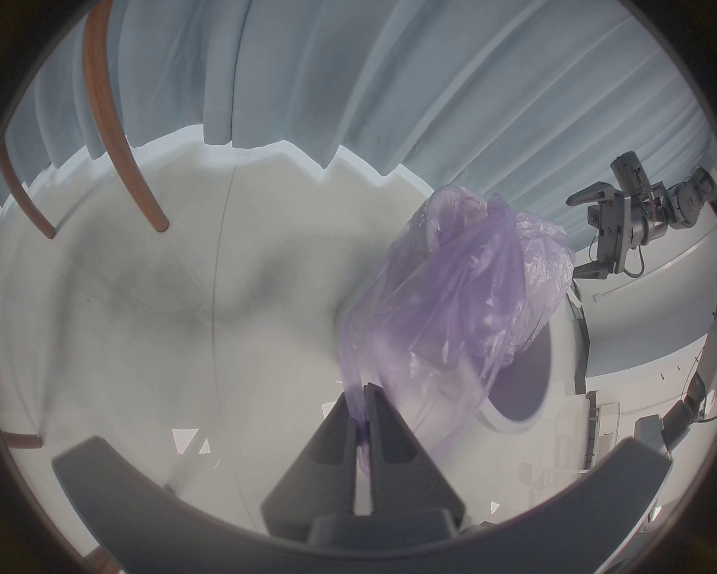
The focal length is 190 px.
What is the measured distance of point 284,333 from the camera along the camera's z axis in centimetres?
27.9

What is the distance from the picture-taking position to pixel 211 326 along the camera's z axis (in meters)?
0.235

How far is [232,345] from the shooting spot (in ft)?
0.786

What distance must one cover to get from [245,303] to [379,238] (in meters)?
0.304

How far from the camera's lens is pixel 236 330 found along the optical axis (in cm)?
24.9

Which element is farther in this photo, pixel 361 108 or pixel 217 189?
pixel 361 108

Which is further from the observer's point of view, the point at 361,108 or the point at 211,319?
the point at 361,108

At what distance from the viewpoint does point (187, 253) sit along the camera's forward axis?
24.5 cm

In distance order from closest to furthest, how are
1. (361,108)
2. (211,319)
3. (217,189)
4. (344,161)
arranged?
(211,319), (217,189), (361,108), (344,161)

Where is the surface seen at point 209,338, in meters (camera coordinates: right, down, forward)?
(-0.211, 0.071, 0.228)

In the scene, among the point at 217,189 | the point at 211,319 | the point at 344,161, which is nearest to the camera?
the point at 211,319

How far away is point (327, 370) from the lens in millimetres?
287

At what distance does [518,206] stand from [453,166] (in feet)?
1.771

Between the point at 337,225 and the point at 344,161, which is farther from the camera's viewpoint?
the point at 344,161

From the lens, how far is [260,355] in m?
0.252

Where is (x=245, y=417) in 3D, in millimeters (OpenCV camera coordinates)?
(-156, 178, 212)

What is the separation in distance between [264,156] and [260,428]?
0.533 meters

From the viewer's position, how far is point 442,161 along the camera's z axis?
0.483m

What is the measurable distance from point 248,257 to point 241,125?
0.886 feet

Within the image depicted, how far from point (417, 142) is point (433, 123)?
75mm

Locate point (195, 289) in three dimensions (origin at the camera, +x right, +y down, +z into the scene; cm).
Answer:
(-24.6, 0.2, 23.8)

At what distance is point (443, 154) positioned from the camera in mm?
465

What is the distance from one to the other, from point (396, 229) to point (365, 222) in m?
0.092
